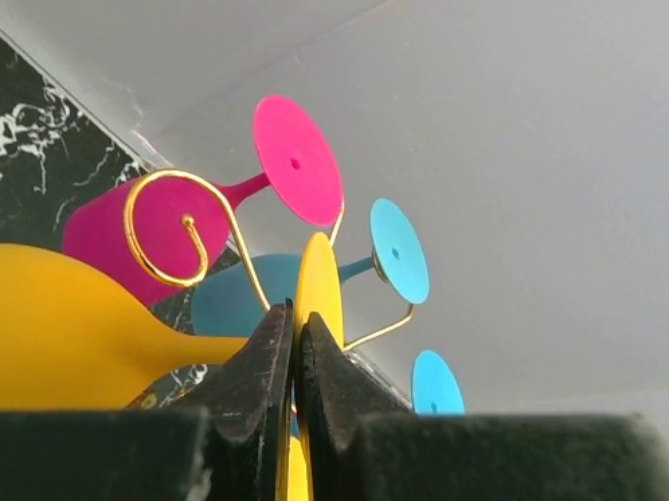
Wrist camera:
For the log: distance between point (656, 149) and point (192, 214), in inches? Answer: 20.2 inches.
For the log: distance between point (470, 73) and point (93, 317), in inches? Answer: 18.7 inches.
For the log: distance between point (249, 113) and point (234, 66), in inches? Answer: 2.3 inches.
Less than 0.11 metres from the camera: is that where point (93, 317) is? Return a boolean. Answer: False
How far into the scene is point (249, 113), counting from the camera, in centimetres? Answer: 60.2 centimetres.
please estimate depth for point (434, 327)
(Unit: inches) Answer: 34.3 inches.
